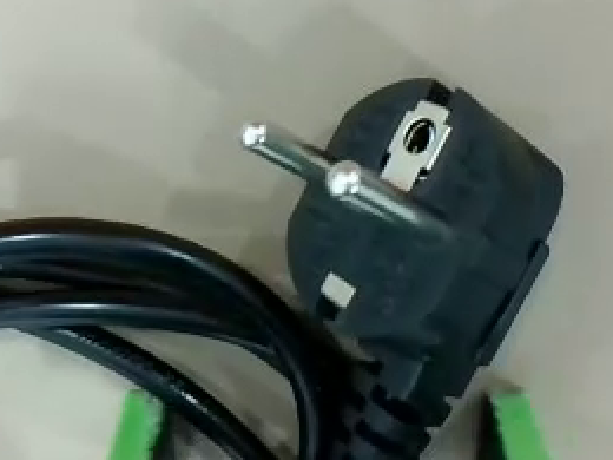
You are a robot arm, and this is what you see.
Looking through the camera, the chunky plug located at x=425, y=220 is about 0.112 meters away.
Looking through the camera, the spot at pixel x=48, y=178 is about 0.139 meters away.
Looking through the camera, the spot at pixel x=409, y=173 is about 0.112 meters away.
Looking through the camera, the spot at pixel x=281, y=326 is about 0.137 meters away.
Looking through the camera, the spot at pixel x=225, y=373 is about 0.152 meters away.
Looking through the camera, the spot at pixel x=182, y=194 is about 0.139 meters away.
